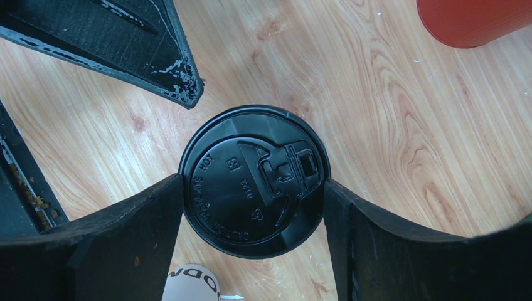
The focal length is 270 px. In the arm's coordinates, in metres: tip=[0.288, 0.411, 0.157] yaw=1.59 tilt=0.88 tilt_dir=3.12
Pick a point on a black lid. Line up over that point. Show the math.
Black lid: at (255, 169)
Going straight down, the gripper lands at: (252, 181)
Offset right in the image ≈ 0.002 m
Offset up in the image ≈ 0.008 m
Image right, in the arm's axes = (cos(yaw), sin(yaw)) = (cos(1.59), sin(1.59)) = (-0.019, 1.000)
Image up, in the arm's axes = (-sin(yaw), cos(yaw)) = (-1.000, -0.019)
Move = offset right * image right + offset up * image up = 0.002 * (-0.019, 1.000) + 0.008 * (-1.000, -0.019) = (-0.008, 0.002) m
Target = tip + move = (0.288, 0.411) + (-0.008, 0.002) = (0.280, 0.413) m
Distance to move = sqrt((-0.008)^2 + 0.002^2) = 0.008 m
Already lined up (within 0.02 m)? 0.008 < 0.02, so yes
